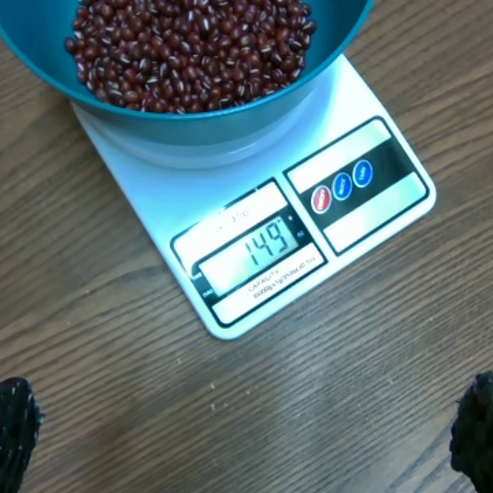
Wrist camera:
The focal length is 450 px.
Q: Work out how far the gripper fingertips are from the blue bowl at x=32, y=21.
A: 7.9 inches
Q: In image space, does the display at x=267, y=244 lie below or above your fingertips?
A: above
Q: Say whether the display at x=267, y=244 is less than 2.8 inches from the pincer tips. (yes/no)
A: no
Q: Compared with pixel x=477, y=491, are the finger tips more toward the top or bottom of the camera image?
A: top
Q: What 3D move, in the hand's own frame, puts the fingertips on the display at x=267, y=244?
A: right: 0.3 inches / down: 1.3 inches / forward: 5.8 inches
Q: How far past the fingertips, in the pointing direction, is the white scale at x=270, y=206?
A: 6.2 inches
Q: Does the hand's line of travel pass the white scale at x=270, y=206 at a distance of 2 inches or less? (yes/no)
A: yes
